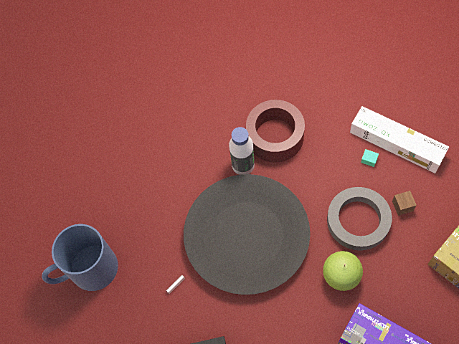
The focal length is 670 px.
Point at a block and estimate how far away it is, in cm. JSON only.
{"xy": [369, 158], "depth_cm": 127.3}
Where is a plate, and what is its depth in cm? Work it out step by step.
Position in the image: (247, 234)
Edges: (183, 234), (310, 234)
Size in pixels = 310 - 183 = 127 px
Real size: about 22.9 cm
Depth = focal length * real size / size in pixels = 670 * 22.9 / 127 = 120.8 cm
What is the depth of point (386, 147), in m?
1.289
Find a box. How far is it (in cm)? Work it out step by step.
Position in the image: (399, 139)
Edges: (354, 119), (441, 159)
Size in pixels = sqrt((441 - 354)^2 + (159 - 119)^2) = 96 px
Real size: about 17.7 cm
Depth = focal length * real size / size in pixels = 670 * 17.7 / 96 = 123.5 cm
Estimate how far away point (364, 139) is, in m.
1.308
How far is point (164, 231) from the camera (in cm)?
125.9
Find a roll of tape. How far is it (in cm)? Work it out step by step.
Position in the image: (368, 199)
Edges: (327, 218), (391, 218)
Size in pixels = 391 - 327 = 64 px
Real size: about 11.4 cm
Depth = focal length * real size / size in pixels = 670 * 11.4 / 64 = 119.3 cm
